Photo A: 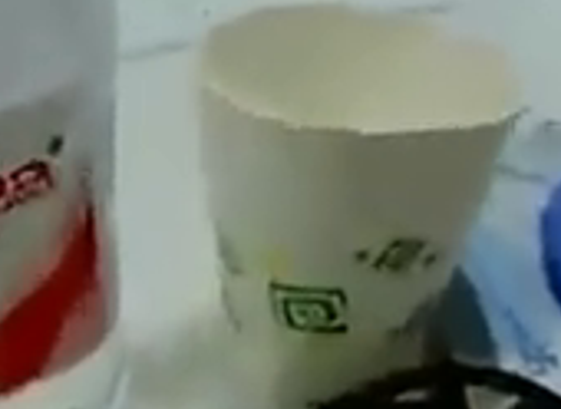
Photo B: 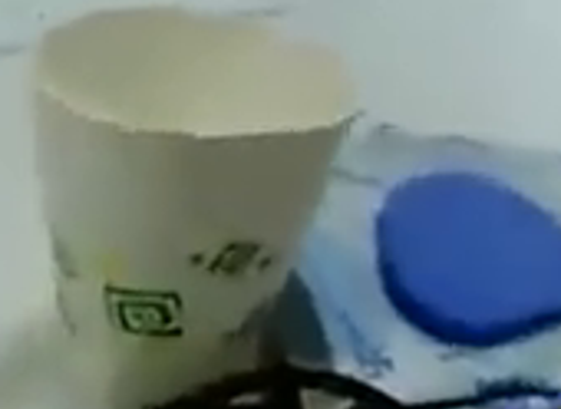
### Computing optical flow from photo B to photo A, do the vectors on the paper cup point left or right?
Right

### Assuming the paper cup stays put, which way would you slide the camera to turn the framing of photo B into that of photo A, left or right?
Left

